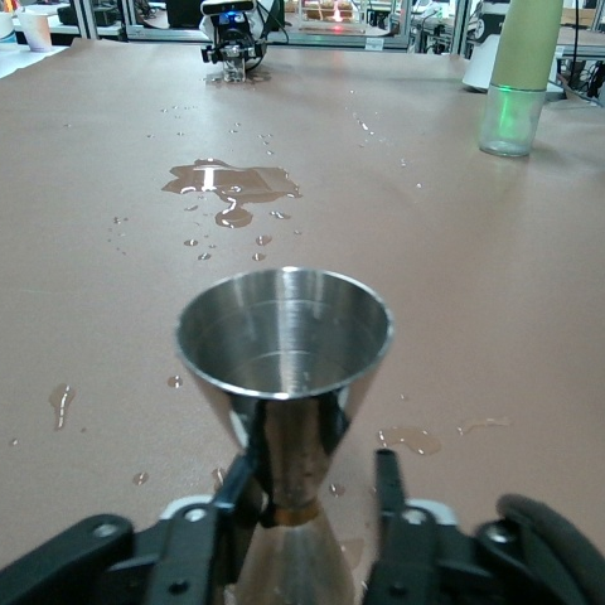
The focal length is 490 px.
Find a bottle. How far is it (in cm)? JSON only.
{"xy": [519, 71], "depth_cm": 59.6}
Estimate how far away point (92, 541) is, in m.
0.105
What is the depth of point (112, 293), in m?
0.326
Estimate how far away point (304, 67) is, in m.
1.233
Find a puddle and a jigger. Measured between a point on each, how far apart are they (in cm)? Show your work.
Puddle: at (224, 187), depth ≈ 50.2 cm
Jigger: at (284, 339), depth ≈ 13.1 cm
Gap in the image plane ≈ 17.2 cm
Depth gap = 50.2 − 13.1 = 37.1 cm
Distance = √(gap in the image plane² + depth gap²) = √(17.2² + 37.1²) = 40.9 cm
